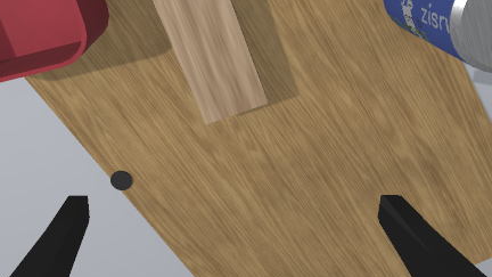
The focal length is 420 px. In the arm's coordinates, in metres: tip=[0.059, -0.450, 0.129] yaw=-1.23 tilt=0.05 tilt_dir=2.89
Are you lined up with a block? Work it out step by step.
Block: at (206, 37)
Where the gripper would land: (220, 29)
Error right in the image ≈ -0.011 m
Error up in the image ≈ -0.006 m
Image right, in the arm's axes = (cos(yaw), sin(yaw)) = (cos(-1.23), sin(-1.23)) = (0.334, -0.942)
Image up, in the arm's axes = (-sin(yaw), cos(yaw)) = (0.942, 0.334)
Move = error right × image right + error up × image up = -0.011 × (0.334, -0.942) + (-0.006) × (0.942, 0.334) = (-0.009, 0.008) m
Goal = tip + move = (0.059, -0.450) + (-0.009, 0.008) = (0.050, -0.442) m
Length of the move = √((-0.009)² + 0.008²) = 0.012 m
Lined up (within 0.02 m)? 0.012 < 0.02, so yes
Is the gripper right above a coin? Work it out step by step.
Coin: at (121, 180)
Where the gripper would land: (220, 29)
Error right in the image ≈ -0.094 m
Error up in the image ≈ -0.160 m
Image right, in the arm's axes = (cos(yaw), sin(yaw)) = (cos(-1.23), sin(-1.23)) = (0.334, -0.942)
Image up, in the arm's axes = (-sin(yaw), cos(yaw)) = (0.942, 0.334)
Move = error right × image right + error up × image up = -0.094 × (0.334, -0.942) + (-0.160) × (0.942, 0.334) = (-0.182, 0.035) m
Goal = tip + move = (0.059, -0.450) + (-0.182, 0.035) = (-0.123, -0.415) m
Length of the move = √((-0.182)² + 0.035²) = 0.185 m
Lined up (within 0.02 m)? 0.185 ≥ 0.02, so no
